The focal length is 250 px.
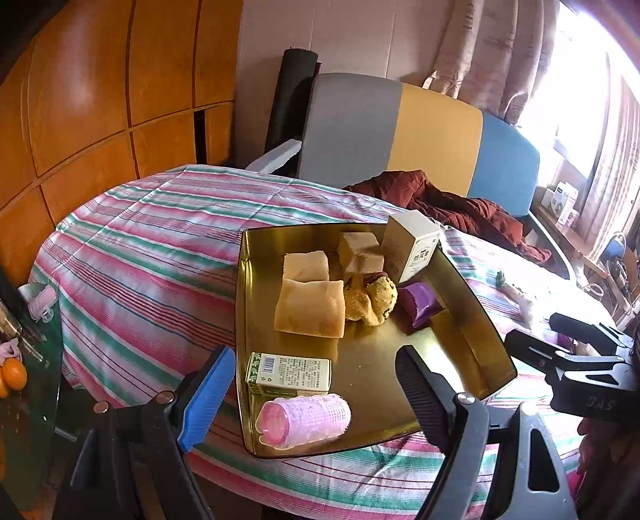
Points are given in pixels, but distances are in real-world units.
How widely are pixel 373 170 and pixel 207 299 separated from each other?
2.968ft

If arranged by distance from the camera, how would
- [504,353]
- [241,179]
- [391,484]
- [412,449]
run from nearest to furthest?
[391,484] < [412,449] < [504,353] < [241,179]

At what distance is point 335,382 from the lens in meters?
0.233

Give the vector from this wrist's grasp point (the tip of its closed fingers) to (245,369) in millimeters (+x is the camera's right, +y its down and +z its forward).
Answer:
(-63, 46, 75)

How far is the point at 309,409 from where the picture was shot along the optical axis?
152 mm

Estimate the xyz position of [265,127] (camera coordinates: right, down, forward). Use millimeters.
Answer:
(-277, -853, 1168)

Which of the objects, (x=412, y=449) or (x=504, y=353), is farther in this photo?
(x=504, y=353)

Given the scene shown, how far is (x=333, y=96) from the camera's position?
832 millimetres

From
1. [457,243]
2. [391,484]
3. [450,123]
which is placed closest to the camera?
[391,484]

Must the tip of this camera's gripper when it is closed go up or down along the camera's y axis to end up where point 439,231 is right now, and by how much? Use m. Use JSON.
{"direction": "up", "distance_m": 0.094}

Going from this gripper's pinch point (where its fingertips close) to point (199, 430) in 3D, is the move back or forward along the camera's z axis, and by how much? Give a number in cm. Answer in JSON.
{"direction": "back", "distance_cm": 6.1}

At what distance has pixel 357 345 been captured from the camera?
0.876ft

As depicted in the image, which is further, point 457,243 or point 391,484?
point 457,243

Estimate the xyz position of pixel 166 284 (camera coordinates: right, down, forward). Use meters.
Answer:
(-0.209, 0.007, 0.303)

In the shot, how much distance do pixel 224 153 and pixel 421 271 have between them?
127.8 centimetres

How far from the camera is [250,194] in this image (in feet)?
1.660

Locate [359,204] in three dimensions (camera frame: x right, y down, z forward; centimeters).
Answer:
(9.6, -16.2, 50.5)

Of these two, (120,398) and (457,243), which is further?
(457,243)

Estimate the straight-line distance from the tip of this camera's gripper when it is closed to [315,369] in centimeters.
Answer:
8.4

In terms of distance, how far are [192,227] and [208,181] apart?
0.222 meters

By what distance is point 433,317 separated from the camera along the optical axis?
0.303 metres

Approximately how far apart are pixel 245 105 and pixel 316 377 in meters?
1.462

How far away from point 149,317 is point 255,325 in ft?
0.469

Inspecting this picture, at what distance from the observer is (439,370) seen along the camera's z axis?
0.247m

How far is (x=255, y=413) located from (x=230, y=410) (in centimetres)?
2.6

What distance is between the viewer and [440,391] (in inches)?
2.97

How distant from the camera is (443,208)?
61.2cm
